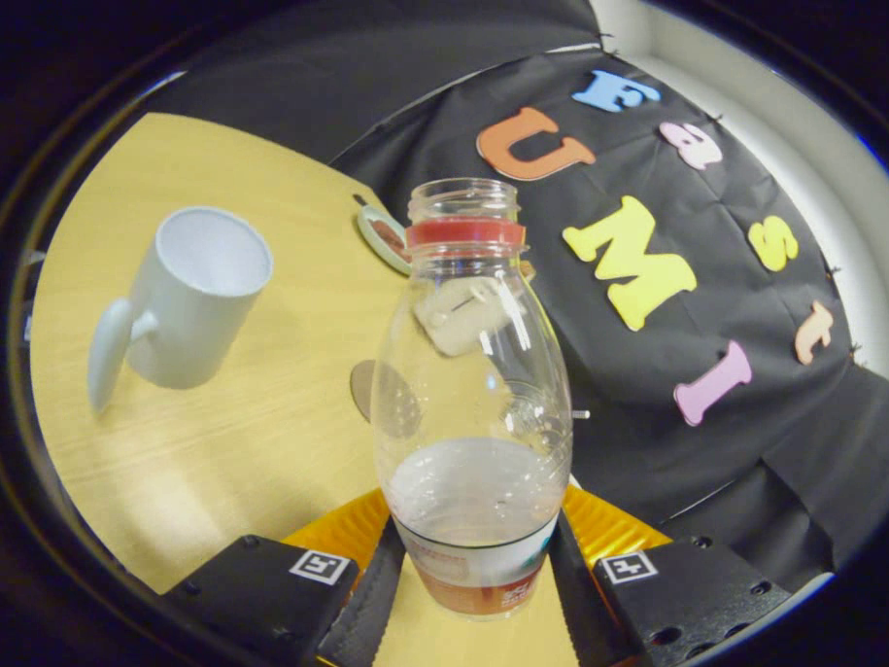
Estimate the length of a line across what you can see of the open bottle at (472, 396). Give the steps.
True span: about 6.1 cm
Edges: (370, 410), (568, 384)
Span in pixels = sqrt((568 - 370)^2 + (410 - 384)^2) = 200 px
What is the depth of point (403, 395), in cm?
8.7
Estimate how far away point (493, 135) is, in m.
0.758
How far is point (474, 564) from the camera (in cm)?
8.8
